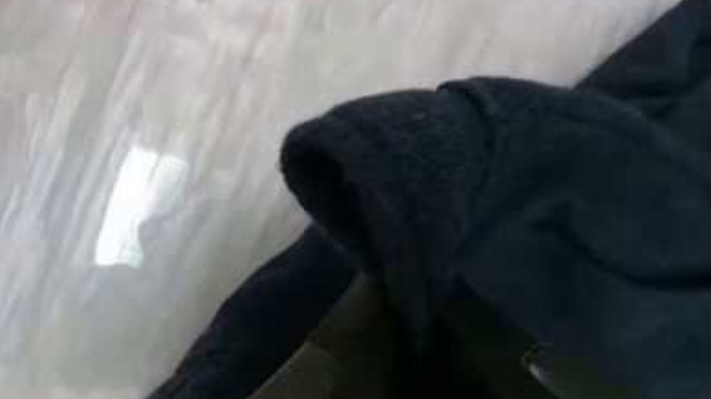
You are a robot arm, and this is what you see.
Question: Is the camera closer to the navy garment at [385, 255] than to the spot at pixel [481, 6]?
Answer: Yes

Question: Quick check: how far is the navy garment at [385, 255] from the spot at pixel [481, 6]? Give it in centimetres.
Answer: 15.0 centimetres

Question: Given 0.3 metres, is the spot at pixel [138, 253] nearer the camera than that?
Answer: Yes

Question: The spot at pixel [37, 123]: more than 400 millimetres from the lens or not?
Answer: No

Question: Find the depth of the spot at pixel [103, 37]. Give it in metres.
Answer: 0.183 metres

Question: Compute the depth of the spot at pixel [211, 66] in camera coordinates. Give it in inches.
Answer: 7.5 inches

